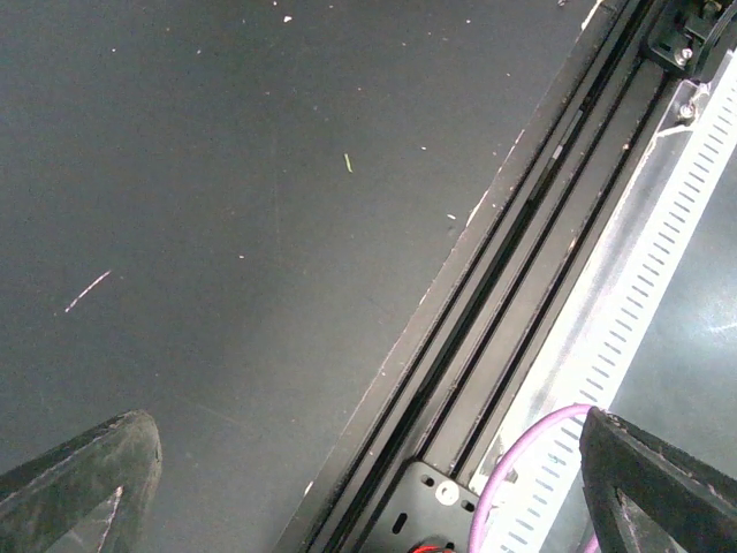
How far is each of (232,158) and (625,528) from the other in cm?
35.1

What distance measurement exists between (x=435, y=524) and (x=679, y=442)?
0.694 feet

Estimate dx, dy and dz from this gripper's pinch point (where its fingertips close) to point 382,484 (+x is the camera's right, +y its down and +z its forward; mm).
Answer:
(9, 116, 234)

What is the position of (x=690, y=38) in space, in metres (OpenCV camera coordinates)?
(0.293, -0.221, 0.409)

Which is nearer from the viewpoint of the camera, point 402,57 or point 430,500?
point 430,500

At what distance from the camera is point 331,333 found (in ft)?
1.141

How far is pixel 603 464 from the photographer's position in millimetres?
85

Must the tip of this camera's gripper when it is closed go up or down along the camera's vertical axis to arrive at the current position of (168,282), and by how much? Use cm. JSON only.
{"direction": "up", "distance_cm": 3.1}

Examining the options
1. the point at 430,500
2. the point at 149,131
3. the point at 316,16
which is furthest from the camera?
the point at 316,16

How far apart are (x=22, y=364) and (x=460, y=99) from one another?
15.68 inches

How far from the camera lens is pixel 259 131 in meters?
0.366

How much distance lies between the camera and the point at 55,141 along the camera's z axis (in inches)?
13.71

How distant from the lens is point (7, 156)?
1.125 feet

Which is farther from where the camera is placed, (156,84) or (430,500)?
(156,84)

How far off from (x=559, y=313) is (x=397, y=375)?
0.464 feet

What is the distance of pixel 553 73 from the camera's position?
1.320 feet

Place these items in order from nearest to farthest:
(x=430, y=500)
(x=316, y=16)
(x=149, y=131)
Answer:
(x=430, y=500), (x=149, y=131), (x=316, y=16)

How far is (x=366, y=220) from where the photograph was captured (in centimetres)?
36.4

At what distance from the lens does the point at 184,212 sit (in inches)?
13.78

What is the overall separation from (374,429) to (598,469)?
0.904ft

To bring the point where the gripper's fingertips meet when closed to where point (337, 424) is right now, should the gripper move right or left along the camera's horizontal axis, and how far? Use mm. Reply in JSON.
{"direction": "left", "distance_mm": 25}

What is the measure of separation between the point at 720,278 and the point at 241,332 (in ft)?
1.330

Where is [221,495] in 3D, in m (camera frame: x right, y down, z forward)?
(-0.107, 0.155, 0.322)

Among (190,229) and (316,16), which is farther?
(316,16)

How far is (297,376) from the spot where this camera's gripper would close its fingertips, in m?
0.254

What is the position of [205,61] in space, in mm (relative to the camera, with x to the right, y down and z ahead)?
(-136, -180, 370)

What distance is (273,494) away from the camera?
326 mm
